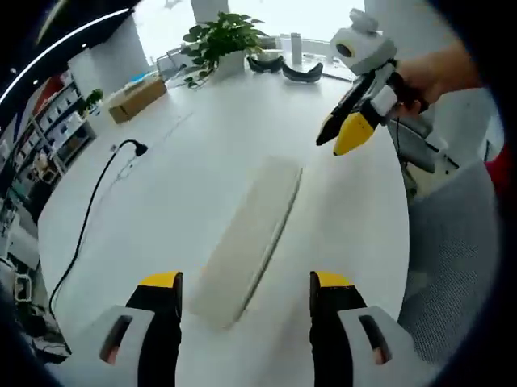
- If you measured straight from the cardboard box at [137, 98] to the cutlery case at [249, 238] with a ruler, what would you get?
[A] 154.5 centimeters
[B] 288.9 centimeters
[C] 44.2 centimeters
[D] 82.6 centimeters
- [D] 82.6 centimeters
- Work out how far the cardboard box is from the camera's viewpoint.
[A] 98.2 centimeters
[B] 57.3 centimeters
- [B] 57.3 centimeters
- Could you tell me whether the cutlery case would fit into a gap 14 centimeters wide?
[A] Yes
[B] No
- [A] Yes
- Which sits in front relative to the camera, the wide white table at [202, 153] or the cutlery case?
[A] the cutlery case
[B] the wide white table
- [A] the cutlery case
